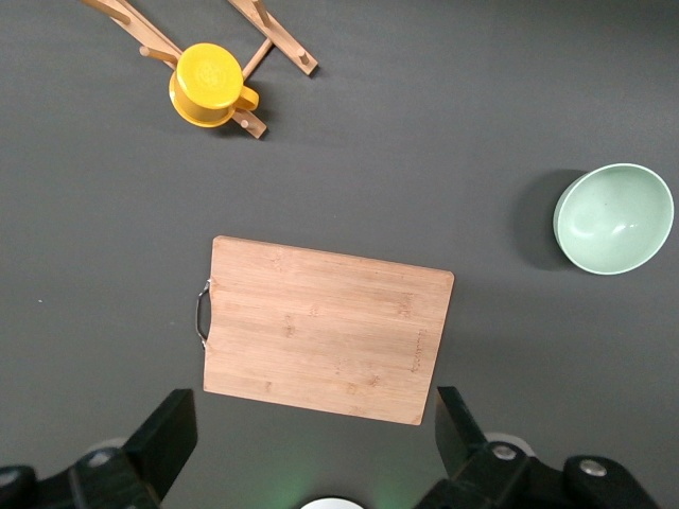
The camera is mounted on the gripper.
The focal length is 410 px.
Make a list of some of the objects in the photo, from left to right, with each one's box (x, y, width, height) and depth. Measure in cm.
1. wooden mug rack: [81, 0, 237, 139]; 46.5 cm
2. yellow mug: [169, 43, 90, 84]; 42.3 cm
3. wooden cutting board: [204, 236, 250, 188]; 58.1 cm
4. light green bowl: [554, 163, 120, 112]; 53.1 cm

